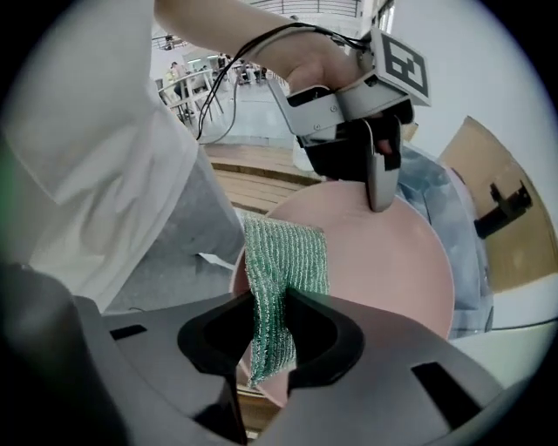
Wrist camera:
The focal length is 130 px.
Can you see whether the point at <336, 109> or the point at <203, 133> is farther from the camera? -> the point at <203, 133>
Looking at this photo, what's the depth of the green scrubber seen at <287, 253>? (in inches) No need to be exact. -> 4 in
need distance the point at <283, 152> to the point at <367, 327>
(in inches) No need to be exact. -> 51 in
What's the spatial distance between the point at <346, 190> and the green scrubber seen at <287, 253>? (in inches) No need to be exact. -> 4 in
